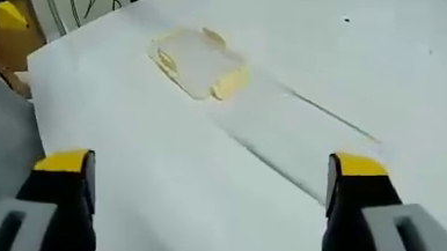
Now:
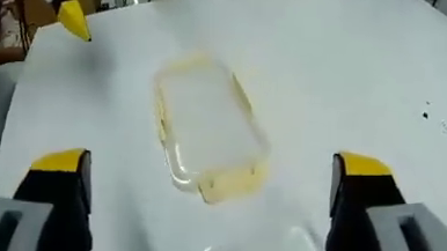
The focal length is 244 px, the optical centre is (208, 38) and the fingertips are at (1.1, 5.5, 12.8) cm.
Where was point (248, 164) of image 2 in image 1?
[236, 69]
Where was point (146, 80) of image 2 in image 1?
[142, 52]
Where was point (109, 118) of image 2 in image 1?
[124, 84]
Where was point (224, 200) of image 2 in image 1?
[230, 93]
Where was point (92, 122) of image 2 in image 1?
[114, 88]
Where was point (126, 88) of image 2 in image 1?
[129, 63]
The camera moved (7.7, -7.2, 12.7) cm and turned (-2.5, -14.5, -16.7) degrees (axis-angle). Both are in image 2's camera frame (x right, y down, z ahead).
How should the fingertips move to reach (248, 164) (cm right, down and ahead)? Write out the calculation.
In image 1: (236, 69)
Lens distortion: too large to triangulate
Estimated depth ~ 22.6 cm
Right of the camera ~ 4.1 cm
Down from the camera ~ 13.1 cm
Offset = (right, down, depth) - fingertips = (4.1, 13.1, 22.6) - (1.1, 5.5, 12.8) = (3.0, 7.6, 9.8) cm
Would the fingertips close on that exact spot? no
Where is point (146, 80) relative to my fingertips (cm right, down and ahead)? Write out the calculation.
In image 1: (142, 52)
Lens distortion: small
With the camera's turn undone = (142, 52) rotated by (2.5, 14.5, 16.7) degrees = (205, 31)
Shift in x = 205 - 146 = 59 px
Pixels from centre = 205 - 208 = -3 px
Depth = (focal length * move right - pixels from centre * move ahead) / shift = (244 * 7.7 - (-3) * 12.7) / 59 = (1878.8 - (-38.1)) / 59 = 1916.9 / 59 = 32.5 cm
Right of the camera ~ -8.6 cm
Down from the camera ~ 5.8 cm
Offset = (right, down, depth) - fingertips = (-8.6, 5.8, 32.5) - (1.1, 5.5, 12.8) = (-9.7, 0.3, 19.7) cm
Would the fingertips close on that exact spot? no
